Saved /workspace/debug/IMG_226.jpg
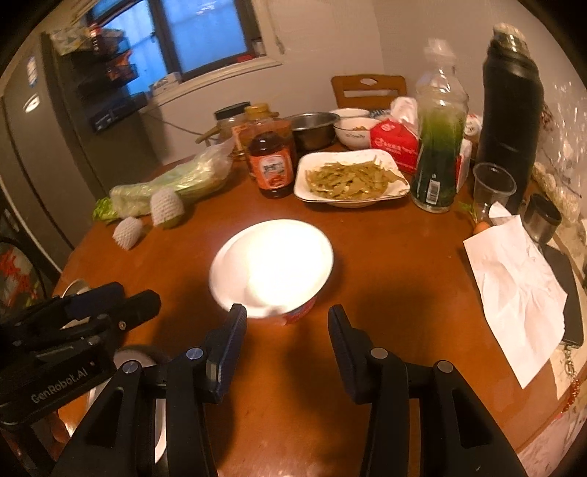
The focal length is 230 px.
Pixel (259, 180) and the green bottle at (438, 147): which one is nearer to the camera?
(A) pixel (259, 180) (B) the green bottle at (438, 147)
B
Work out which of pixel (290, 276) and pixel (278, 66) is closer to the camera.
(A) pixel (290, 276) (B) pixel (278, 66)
A
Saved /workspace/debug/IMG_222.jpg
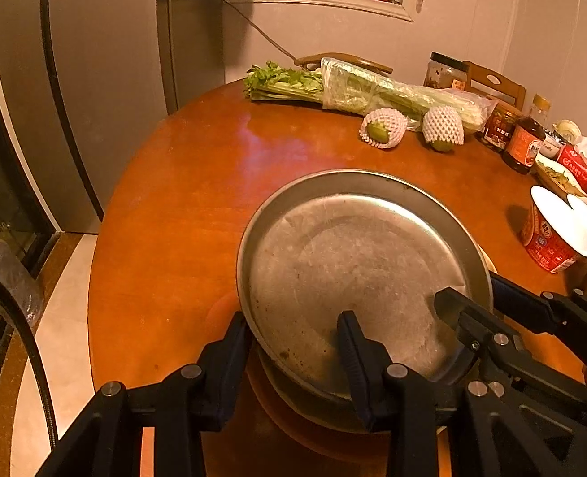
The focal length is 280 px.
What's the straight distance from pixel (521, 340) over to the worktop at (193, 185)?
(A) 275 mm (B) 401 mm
A
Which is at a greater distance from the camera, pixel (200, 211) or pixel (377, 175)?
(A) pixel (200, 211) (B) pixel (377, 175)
A
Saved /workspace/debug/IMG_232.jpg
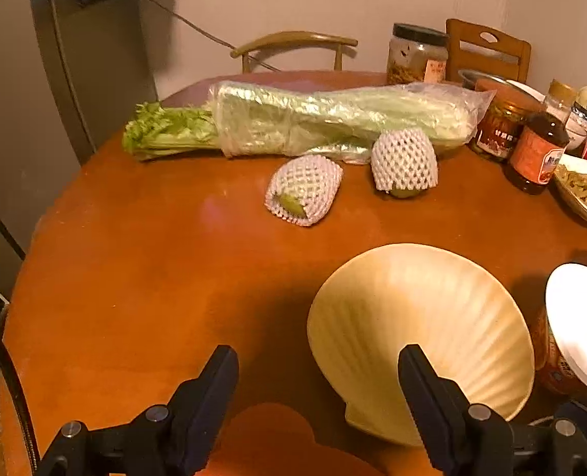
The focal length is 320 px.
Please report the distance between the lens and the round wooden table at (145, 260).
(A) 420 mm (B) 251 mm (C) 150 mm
B
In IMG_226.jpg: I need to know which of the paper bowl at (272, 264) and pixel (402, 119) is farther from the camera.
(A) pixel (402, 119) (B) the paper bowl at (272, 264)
A
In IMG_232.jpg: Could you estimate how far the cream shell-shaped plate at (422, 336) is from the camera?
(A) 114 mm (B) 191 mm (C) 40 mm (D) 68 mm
B
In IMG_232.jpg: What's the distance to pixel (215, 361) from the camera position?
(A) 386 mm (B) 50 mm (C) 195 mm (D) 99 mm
D
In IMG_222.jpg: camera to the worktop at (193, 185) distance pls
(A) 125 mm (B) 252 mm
B
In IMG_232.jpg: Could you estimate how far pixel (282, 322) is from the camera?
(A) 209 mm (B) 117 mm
A
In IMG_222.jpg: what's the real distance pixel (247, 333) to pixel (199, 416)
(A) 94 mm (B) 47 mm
B
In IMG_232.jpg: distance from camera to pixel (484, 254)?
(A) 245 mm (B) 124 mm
A
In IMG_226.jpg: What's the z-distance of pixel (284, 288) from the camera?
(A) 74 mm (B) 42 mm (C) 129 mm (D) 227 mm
D
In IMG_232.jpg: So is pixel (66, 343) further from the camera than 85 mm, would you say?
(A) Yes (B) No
A
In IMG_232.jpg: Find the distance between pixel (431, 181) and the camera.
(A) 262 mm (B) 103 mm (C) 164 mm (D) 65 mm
A
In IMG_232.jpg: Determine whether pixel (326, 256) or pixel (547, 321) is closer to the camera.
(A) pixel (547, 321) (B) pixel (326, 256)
A
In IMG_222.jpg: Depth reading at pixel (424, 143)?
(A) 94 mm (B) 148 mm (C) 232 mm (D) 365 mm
D
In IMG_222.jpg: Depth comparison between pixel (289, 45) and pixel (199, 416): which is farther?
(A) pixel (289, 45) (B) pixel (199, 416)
A
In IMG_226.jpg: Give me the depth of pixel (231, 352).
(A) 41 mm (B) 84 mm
B
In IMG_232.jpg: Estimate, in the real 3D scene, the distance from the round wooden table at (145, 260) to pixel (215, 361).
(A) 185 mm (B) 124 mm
A
